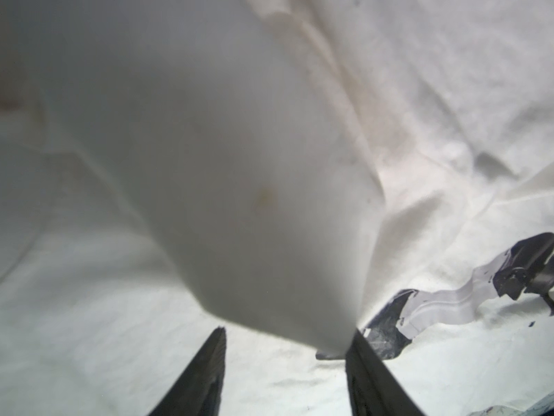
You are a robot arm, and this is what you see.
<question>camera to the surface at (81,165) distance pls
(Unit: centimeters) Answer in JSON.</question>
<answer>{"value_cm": 8.0}</answer>
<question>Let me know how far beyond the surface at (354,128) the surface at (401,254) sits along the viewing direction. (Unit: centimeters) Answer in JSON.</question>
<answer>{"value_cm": 3.4}</answer>
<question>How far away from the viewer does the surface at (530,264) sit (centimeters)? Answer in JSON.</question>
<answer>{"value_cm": 18.0}</answer>
